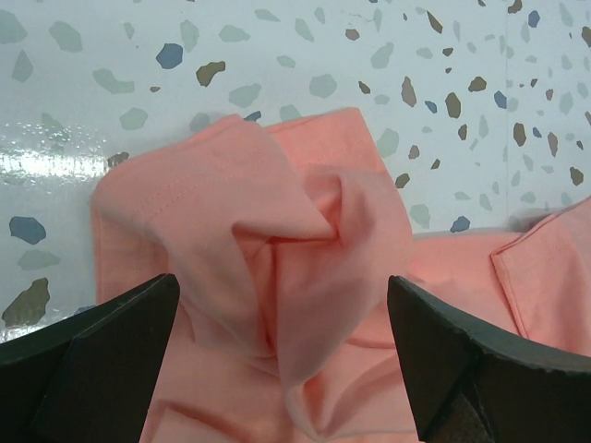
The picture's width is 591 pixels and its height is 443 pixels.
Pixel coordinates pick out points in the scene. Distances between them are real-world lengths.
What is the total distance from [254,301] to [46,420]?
0.369ft

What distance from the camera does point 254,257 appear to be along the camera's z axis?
0.195 metres

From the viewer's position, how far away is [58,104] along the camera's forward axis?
17.5 centimetres

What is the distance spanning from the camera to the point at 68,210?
0.177m

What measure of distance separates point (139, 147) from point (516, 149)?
27.8cm

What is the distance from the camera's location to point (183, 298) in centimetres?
17.9

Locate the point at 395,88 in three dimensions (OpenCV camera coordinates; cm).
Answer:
(6.5, -9.4, 24.6)

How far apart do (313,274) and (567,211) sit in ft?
0.783

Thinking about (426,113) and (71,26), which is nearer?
(71,26)

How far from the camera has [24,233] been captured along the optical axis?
170 mm

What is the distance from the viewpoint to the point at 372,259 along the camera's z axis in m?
0.177

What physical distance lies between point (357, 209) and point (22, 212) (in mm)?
164

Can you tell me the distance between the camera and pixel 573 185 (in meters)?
0.314

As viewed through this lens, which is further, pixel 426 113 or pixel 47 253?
pixel 426 113

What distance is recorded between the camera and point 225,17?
20.4 centimetres

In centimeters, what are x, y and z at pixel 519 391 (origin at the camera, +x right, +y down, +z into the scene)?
(3.7, 2.9, 6.1)

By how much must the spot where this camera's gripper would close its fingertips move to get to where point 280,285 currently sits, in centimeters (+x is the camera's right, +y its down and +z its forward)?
(-0.3, 0.7, 3.9)

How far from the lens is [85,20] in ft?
0.588

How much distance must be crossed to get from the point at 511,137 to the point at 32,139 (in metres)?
0.320

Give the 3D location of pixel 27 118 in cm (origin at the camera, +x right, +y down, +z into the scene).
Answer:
(-13.2, -5.1, 17.1)

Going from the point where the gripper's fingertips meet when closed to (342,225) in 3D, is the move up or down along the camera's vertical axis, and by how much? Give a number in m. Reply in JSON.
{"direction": "up", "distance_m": 0.024}

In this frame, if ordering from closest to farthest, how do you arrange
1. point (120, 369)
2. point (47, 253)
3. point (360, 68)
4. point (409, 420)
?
point (120, 369) → point (47, 253) → point (409, 420) → point (360, 68)

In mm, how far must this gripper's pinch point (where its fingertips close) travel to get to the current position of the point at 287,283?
40

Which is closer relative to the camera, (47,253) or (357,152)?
(47,253)

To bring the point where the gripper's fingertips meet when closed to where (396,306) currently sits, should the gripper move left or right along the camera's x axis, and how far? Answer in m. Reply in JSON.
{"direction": "right", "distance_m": 0.044}

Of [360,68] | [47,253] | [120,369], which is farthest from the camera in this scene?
[360,68]

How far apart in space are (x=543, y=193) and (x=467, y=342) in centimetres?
27.9
